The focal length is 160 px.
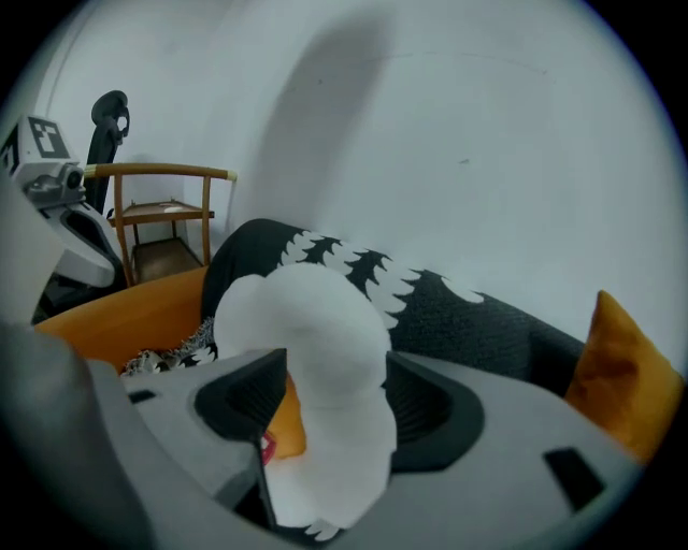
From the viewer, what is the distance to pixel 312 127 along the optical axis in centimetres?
21.2

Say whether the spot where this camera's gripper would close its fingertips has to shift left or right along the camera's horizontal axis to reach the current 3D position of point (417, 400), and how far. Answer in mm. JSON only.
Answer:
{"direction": "right", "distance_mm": 41}

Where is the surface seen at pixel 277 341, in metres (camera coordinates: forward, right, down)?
(0.131, -0.051, 0.058)

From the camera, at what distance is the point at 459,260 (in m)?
0.152

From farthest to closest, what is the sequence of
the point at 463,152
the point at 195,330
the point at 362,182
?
the point at 195,330 > the point at 362,182 > the point at 463,152

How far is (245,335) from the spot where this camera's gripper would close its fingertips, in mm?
95

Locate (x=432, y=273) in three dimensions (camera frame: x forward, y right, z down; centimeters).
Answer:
(16.7, 10.7, 0.0)

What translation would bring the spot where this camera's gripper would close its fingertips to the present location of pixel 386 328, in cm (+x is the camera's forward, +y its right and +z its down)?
(3.9, 5.3, -0.2)

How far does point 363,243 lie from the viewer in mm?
213

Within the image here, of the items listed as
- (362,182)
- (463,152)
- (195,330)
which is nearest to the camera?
(463,152)

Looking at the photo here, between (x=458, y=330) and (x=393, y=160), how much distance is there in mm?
194

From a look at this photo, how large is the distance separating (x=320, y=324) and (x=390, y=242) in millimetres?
132

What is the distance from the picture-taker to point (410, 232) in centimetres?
17.6

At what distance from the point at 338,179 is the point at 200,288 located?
377 mm

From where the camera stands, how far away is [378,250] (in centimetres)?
20.3

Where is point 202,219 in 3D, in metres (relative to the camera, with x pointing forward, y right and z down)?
(0.399, -0.411, -0.165)

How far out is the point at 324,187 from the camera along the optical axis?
22.7 centimetres

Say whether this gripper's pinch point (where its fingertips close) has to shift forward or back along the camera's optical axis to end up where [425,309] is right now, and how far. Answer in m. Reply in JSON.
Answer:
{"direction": "forward", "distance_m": 0.033}

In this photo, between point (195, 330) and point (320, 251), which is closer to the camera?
point (320, 251)

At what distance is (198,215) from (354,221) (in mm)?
494

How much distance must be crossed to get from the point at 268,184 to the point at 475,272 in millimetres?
381

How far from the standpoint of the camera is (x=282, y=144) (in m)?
0.257

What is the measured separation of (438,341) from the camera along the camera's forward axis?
122 millimetres

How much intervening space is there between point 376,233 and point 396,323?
0.370 feet

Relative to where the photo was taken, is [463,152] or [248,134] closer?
[463,152]

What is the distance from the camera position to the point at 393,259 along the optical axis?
0.636 feet

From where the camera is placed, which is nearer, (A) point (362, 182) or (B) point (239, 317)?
(B) point (239, 317)
